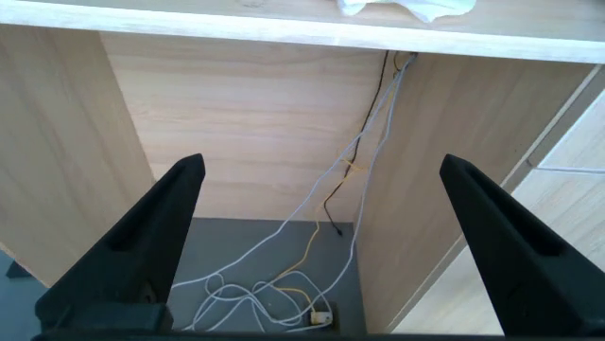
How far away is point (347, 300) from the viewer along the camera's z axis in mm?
1110

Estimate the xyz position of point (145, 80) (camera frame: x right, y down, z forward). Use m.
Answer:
(-0.423, -0.258, 0.847)

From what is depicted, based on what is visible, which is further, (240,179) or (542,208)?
(240,179)

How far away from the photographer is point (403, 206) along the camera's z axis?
31.23 inches

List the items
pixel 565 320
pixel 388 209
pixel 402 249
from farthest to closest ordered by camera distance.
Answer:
pixel 388 209, pixel 402 249, pixel 565 320

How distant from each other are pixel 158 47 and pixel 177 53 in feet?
0.15

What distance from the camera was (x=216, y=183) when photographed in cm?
114.8

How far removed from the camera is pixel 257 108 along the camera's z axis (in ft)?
3.01

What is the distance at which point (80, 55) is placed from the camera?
702 millimetres

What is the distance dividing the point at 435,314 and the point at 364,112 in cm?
55.6

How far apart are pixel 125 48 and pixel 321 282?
36.95 inches

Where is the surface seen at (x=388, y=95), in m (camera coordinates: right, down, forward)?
(0.233, -0.218, 0.852)

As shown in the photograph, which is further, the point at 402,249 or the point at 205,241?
the point at 205,241

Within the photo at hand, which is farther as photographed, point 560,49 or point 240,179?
point 240,179

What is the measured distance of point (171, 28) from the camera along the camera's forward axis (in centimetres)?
23.2

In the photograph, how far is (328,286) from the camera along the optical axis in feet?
3.73

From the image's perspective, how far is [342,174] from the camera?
1105 mm

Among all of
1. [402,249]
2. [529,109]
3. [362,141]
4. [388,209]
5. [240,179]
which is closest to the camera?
[529,109]

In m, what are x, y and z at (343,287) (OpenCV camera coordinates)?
(0.147, 0.399, 1.137)

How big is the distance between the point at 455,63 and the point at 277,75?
441 mm

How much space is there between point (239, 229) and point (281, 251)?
192mm

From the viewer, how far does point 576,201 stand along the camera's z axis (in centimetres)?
39.5

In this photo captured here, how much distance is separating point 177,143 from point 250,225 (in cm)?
44.7
